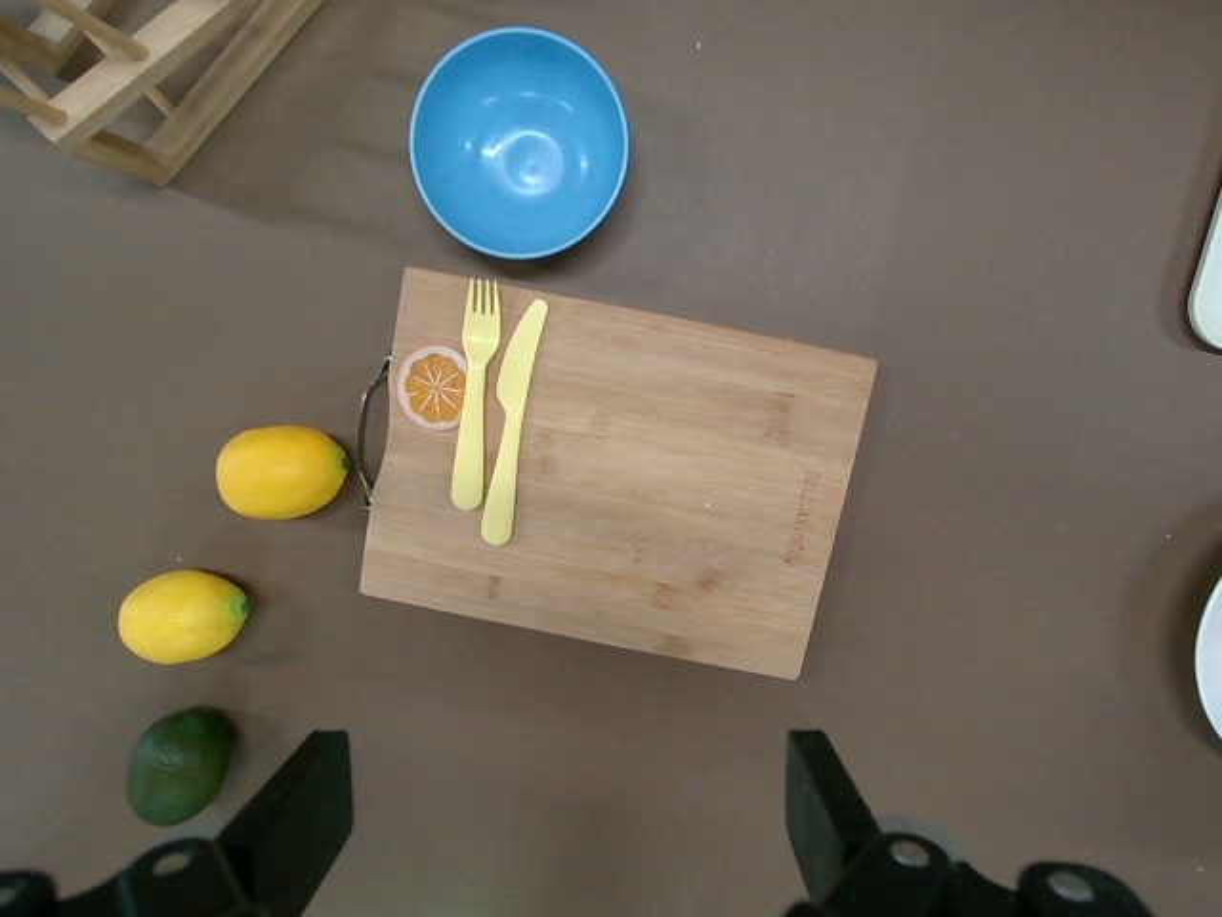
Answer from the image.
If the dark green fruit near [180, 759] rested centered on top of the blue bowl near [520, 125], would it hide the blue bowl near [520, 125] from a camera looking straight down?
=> no
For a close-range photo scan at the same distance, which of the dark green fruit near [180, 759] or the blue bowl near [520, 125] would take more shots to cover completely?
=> the blue bowl
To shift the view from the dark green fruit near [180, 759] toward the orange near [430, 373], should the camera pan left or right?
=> right
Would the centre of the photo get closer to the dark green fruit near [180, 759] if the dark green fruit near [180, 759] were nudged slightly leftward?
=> no
